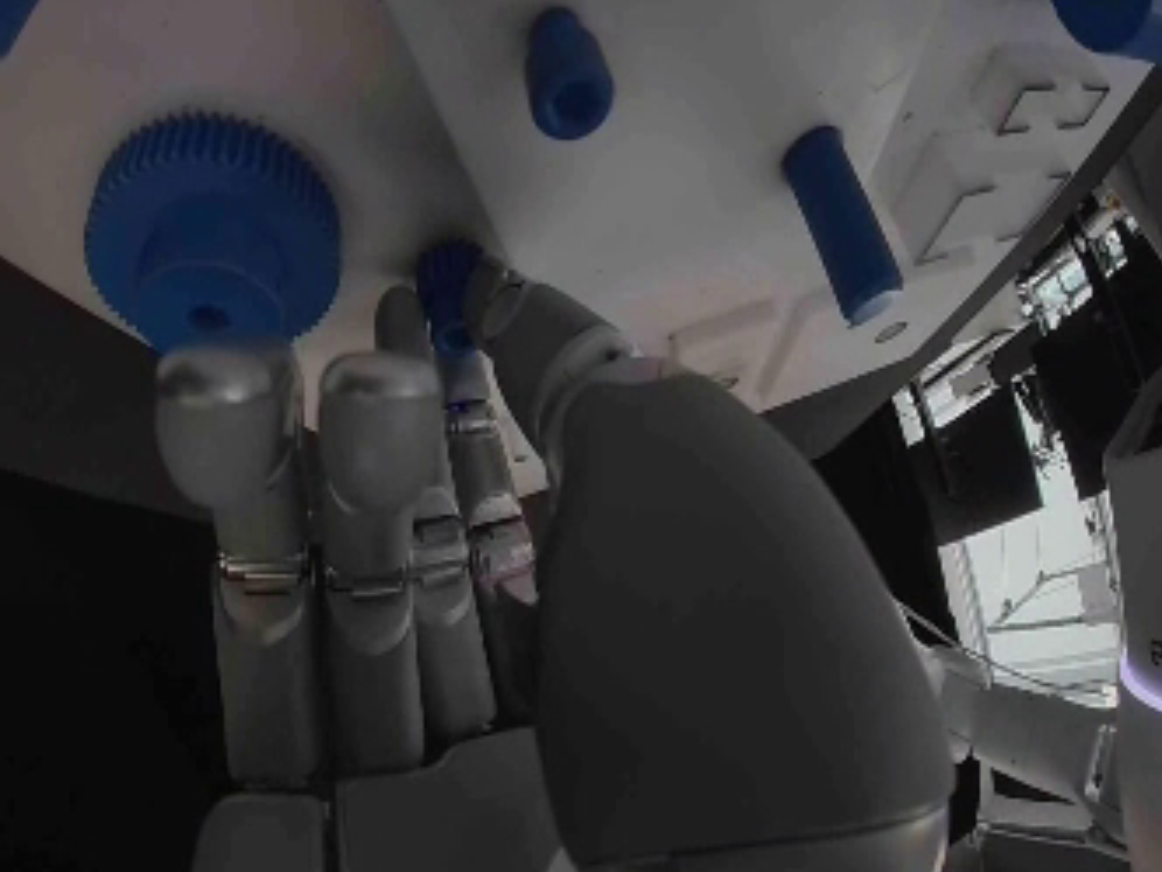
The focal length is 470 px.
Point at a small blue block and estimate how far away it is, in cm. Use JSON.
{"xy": [866, 274], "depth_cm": 8.9}
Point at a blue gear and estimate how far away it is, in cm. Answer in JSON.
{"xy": [201, 222], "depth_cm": 7.0}
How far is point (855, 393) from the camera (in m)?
0.41
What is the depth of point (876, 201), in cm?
14.8
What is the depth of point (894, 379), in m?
0.41
